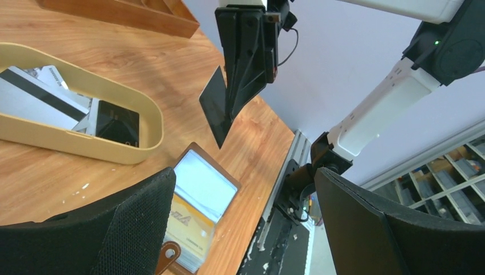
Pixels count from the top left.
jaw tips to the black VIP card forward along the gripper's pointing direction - 0.149 m
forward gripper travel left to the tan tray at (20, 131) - 0.071 m
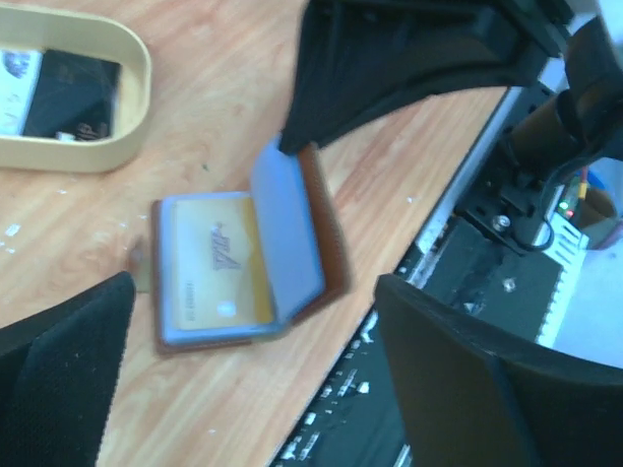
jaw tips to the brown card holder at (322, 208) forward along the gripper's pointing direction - 0.067 m
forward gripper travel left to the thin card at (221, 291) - 0.058 m
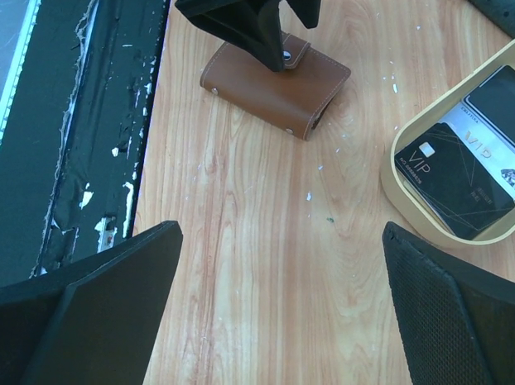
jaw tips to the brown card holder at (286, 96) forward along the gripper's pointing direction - 0.156 m
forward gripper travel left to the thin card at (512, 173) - 0.109 m
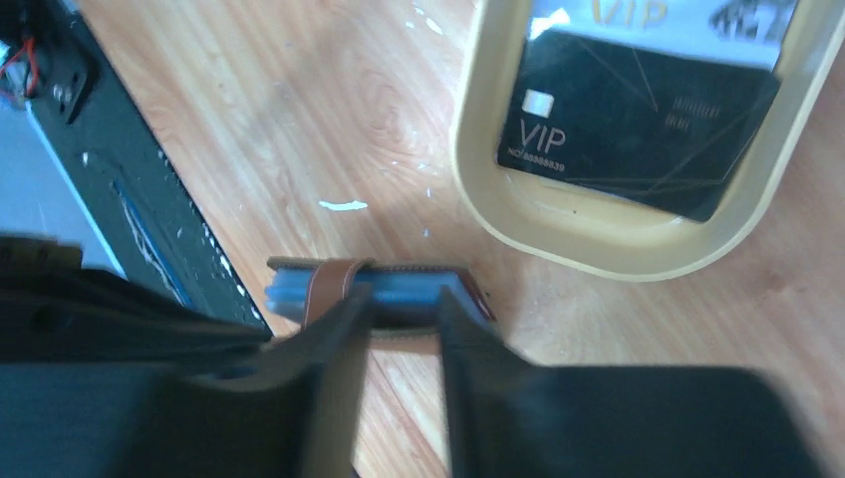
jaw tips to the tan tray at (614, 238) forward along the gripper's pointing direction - 0.037 m
